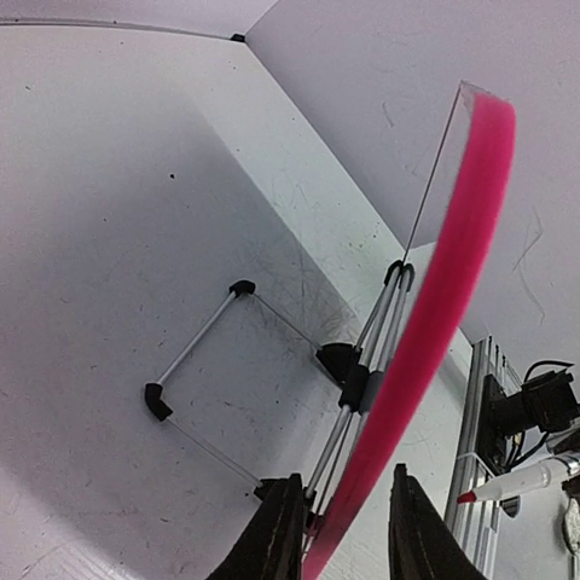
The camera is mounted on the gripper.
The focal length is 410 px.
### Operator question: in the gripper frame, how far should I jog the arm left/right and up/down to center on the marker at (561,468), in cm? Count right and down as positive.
[7.2, 2.2]

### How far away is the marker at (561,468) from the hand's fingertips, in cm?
7.7

